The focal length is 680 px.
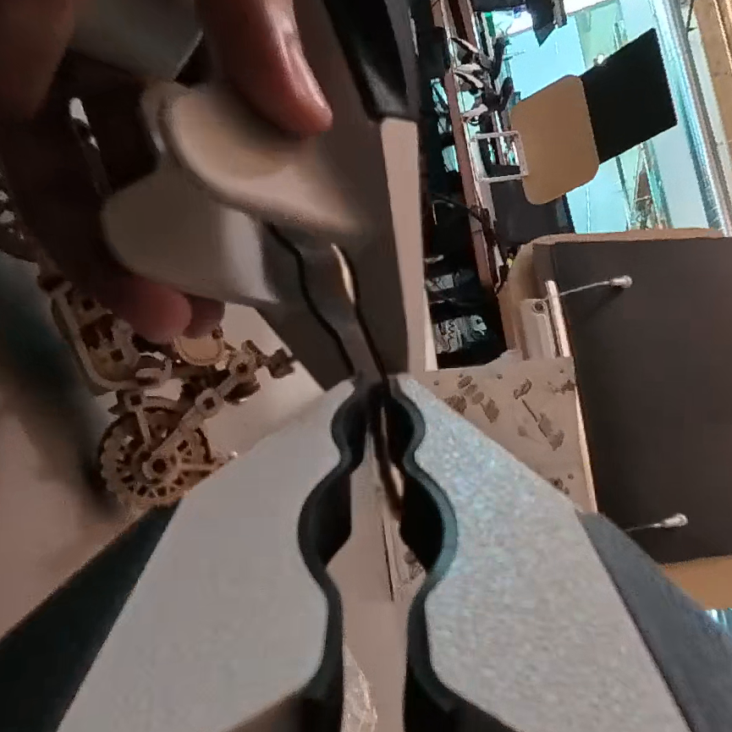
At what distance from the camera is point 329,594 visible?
79 mm

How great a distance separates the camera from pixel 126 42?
0.152 m

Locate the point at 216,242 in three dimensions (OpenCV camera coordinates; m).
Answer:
(-0.035, -0.028, 0.167)

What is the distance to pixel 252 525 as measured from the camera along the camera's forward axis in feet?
0.296

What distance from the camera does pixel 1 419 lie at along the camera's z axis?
0.193m

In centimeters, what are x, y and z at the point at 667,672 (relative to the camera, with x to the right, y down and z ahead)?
(3.2, 3.3, 6.8)

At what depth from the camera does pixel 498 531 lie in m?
0.089

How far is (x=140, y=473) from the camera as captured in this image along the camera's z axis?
0.713 ft

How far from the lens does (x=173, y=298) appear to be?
0.543ft

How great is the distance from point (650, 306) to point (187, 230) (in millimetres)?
535

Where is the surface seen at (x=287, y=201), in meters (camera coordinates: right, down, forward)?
(-0.016, -0.031, 0.140)

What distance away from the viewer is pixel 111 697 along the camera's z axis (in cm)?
6.6

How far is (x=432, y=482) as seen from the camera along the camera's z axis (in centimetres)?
9.9

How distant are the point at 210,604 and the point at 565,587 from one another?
0.139 feet
